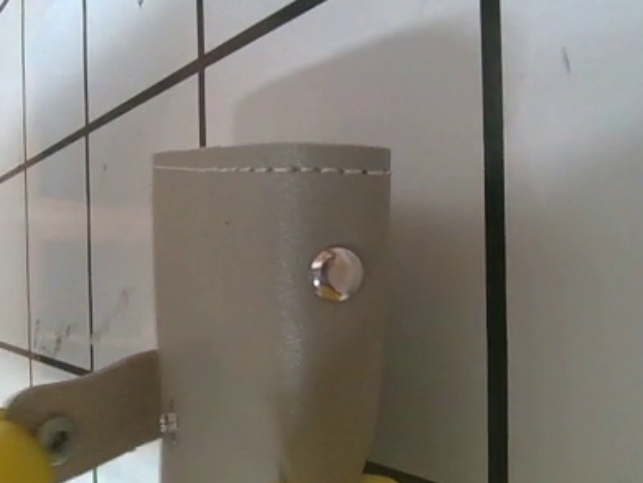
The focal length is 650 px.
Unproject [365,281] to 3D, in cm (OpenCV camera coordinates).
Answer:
(0.6, 0.5, 8.6)

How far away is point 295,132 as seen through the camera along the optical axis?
0.15m

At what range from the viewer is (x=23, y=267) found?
349 millimetres

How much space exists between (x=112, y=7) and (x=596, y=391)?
0.22 m

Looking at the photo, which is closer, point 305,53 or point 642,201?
point 642,201

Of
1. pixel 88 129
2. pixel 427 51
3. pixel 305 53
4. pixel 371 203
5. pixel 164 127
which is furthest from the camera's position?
pixel 88 129

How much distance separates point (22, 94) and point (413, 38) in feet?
0.95

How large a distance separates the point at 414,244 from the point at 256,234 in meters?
0.04

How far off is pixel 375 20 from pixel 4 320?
33.8 cm

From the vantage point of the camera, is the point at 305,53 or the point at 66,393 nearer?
the point at 66,393

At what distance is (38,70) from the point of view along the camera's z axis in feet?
1.06

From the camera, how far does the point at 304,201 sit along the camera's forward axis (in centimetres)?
8.2

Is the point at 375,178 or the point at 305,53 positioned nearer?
the point at 375,178

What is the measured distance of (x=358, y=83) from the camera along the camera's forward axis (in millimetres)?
133

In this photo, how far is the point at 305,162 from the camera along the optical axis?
82 mm

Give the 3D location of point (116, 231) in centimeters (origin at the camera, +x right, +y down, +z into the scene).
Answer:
(-7.6, -0.3, 23.9)

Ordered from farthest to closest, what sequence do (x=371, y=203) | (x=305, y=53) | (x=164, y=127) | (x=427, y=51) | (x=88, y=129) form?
(x=88, y=129) → (x=164, y=127) → (x=305, y=53) → (x=427, y=51) → (x=371, y=203)

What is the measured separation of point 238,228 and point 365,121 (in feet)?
0.15

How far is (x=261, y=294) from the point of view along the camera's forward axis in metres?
0.09

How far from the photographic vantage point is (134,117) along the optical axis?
22.5 centimetres

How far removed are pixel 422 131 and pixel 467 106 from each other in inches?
0.41

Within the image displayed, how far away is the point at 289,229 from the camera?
8.4 cm

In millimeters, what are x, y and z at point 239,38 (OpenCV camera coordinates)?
(-21, -52, 170)
